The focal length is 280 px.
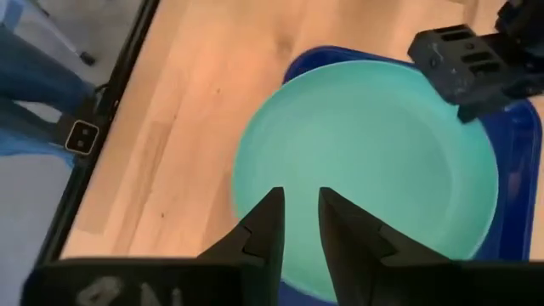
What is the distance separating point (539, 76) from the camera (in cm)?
16.6

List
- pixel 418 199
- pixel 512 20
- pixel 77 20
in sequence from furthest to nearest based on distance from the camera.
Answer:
pixel 77 20 → pixel 418 199 → pixel 512 20

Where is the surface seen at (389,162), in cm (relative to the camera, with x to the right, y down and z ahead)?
(15.6, 1.2, 36.2)

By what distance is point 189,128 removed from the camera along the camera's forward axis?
16.26 inches

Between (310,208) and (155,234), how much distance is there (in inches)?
8.70

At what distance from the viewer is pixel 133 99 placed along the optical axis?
42.4 cm

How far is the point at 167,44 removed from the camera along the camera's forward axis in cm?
43.9

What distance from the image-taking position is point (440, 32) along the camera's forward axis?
182mm

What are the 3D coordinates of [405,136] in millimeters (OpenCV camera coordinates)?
(176, -23, 361)

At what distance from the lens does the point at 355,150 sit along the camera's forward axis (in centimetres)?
36.5

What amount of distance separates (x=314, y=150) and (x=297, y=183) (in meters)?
0.05

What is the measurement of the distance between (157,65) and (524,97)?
44.9 centimetres

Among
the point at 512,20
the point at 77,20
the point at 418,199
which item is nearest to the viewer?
the point at 512,20

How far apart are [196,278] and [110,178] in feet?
1.42

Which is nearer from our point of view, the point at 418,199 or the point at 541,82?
the point at 541,82

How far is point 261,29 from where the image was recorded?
43.7cm

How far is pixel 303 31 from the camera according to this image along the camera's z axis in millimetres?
434

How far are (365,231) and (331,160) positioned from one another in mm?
300

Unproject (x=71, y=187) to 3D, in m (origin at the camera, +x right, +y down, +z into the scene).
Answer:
(-0.286, 0.048, 0.389)

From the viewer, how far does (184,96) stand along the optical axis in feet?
1.39

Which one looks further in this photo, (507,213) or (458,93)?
(507,213)

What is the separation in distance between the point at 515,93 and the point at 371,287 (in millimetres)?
242

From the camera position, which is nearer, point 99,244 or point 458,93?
point 458,93
